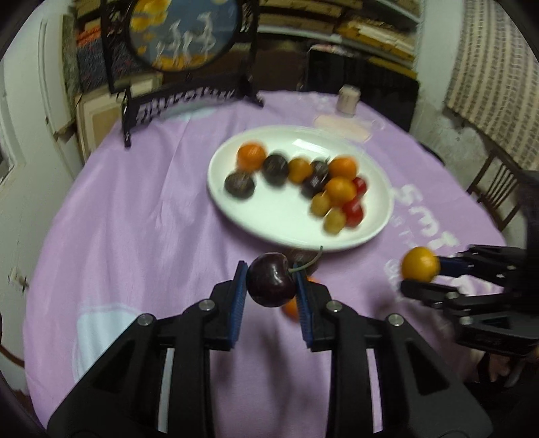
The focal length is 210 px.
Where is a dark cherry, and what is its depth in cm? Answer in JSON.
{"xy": [270, 282], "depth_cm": 10.2}
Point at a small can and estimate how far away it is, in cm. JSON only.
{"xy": [349, 95], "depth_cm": 51.2}
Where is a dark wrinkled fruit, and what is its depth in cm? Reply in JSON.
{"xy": [238, 183], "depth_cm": 24.9}
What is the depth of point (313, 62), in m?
0.968
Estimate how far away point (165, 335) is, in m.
0.064
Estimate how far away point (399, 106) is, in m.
1.223
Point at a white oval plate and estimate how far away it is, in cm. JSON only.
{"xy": [276, 215], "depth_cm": 24.8}
